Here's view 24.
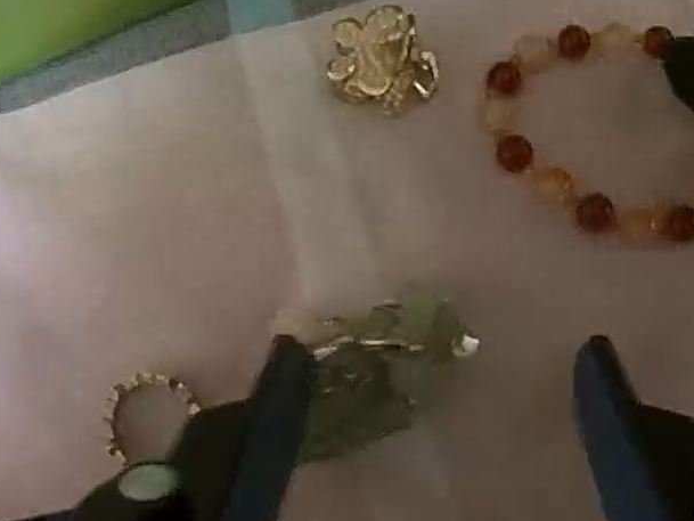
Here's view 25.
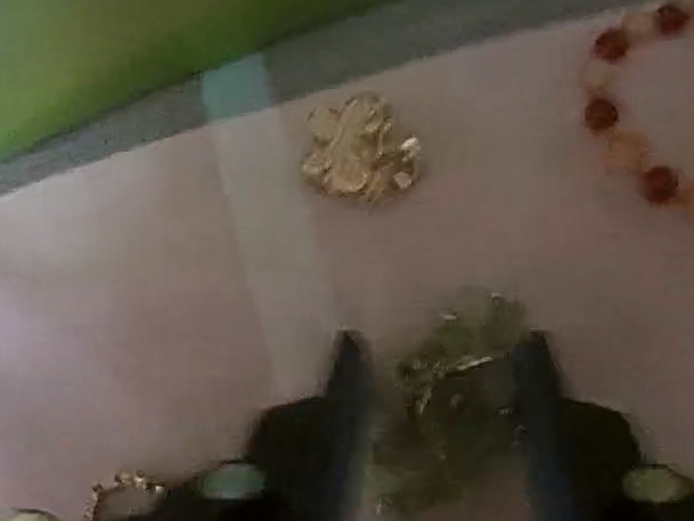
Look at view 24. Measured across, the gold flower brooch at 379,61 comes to 0.9 inches.
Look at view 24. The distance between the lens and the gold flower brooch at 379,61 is 6.1 inches.
